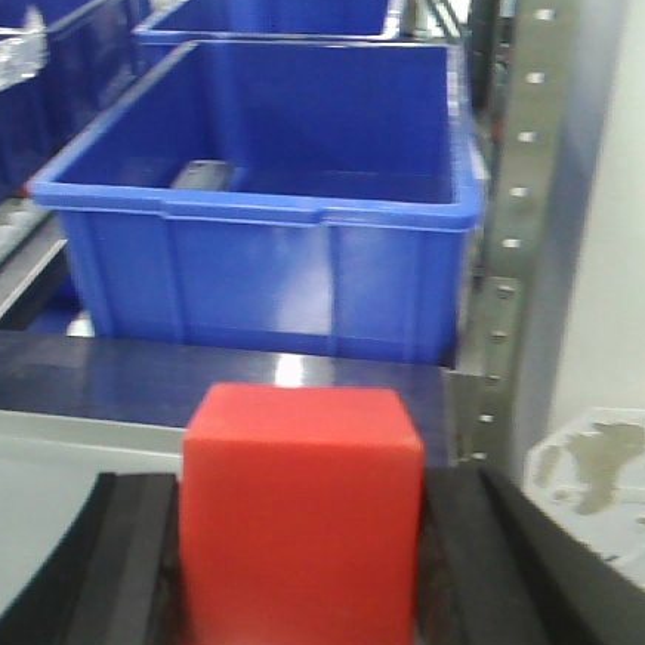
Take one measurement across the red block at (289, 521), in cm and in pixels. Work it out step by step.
Physical span ≈ 3.3 cm
Edge pixels: (181, 516), (415, 528)
Span in the image = √((415 − 181)² + (528 − 516)²) = 234 px
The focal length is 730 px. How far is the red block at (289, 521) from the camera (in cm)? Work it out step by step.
Distance from the camera = focal length × physical span / span in the image = 730 × 3.3 / 234 = 10.3 cm
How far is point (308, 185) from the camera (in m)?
0.937
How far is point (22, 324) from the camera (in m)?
0.712
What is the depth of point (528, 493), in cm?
83.7
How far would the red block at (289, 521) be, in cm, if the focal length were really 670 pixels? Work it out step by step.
Distance from the camera = focal length × physical span / span in the image = 670 × 3.3 / 234 = 9.4 cm
